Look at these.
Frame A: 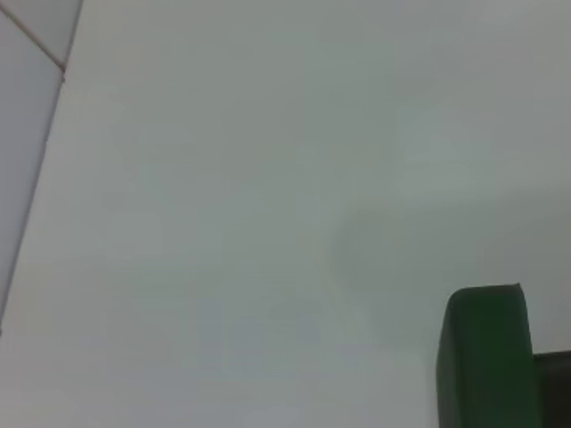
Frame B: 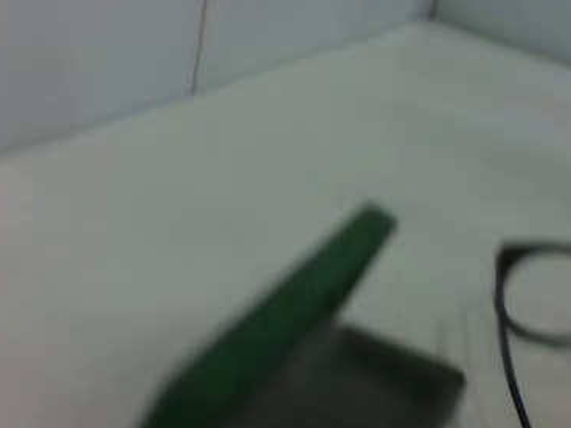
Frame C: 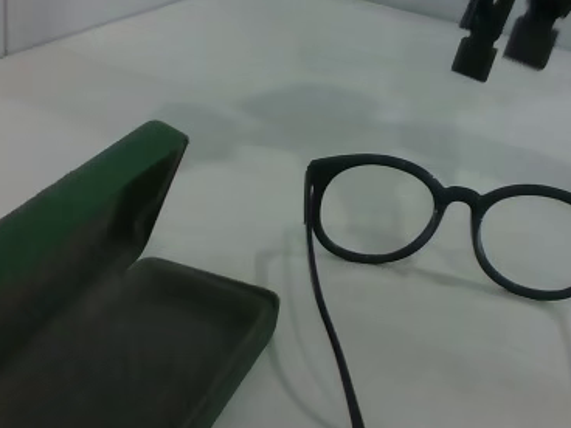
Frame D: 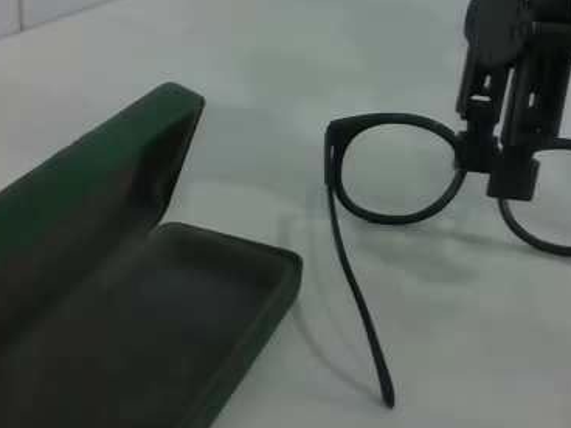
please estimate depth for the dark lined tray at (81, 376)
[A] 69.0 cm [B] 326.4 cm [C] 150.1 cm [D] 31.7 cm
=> D
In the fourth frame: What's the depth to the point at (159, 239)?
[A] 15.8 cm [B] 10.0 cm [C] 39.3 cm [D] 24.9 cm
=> C
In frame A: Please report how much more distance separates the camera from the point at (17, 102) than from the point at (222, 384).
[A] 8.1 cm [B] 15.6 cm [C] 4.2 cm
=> A
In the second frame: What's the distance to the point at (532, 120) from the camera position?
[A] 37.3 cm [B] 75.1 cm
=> B
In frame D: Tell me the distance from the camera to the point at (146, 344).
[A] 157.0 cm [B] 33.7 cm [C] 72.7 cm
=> B
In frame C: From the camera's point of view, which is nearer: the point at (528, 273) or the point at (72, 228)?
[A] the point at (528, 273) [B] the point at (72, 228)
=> B
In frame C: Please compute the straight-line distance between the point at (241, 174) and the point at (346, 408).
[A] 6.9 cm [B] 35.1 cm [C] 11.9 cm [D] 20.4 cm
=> D
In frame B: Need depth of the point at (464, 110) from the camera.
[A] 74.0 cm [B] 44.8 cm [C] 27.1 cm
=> A
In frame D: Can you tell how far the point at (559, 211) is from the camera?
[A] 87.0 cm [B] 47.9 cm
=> B
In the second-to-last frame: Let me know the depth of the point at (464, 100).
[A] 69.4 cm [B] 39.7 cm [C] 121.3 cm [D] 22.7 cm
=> A
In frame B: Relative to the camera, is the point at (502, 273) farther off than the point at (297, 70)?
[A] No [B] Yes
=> A
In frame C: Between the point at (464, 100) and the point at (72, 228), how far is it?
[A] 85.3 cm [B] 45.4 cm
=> B
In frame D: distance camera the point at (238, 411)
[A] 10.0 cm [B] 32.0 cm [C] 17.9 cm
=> B
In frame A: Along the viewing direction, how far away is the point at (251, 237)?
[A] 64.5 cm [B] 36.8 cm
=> B
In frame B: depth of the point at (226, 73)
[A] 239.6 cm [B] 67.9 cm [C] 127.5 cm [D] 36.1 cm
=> B
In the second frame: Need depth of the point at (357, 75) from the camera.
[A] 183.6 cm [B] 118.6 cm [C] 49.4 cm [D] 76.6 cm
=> D
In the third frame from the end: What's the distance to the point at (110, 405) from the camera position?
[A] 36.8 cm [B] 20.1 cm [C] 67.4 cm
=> A
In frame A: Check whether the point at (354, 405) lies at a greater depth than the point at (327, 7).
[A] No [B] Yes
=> A
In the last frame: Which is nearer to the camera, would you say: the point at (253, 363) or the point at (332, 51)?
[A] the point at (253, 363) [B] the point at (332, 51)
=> A
